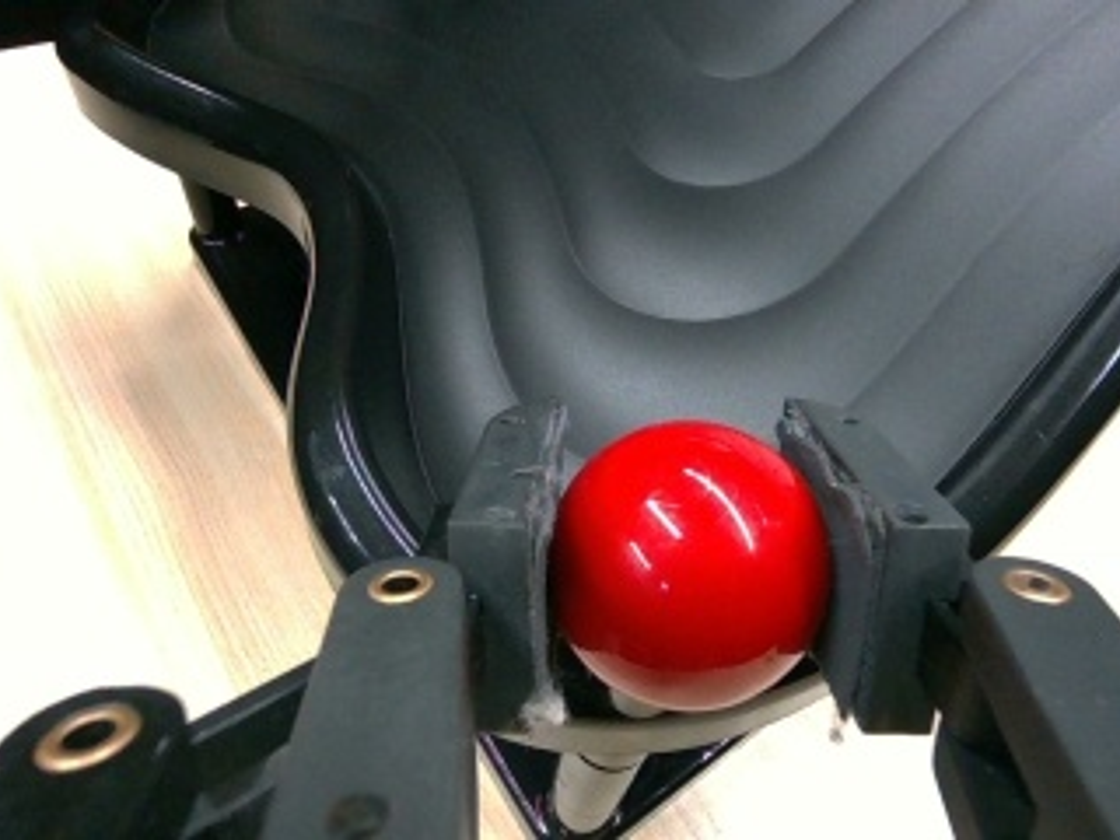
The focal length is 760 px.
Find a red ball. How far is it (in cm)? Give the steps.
Position in the image: (691, 568)
Edges: (689, 421), (689, 708)
Size in pixels = 708 − 421 = 287 px
Physical size ≈ 3.2 cm
Depth = focal length × physical size ÷ size in pixels = 760 × 3.2 ÷ 287 = 8.5 cm
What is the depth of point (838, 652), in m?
0.082
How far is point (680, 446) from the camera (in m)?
0.088
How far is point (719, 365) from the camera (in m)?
0.153
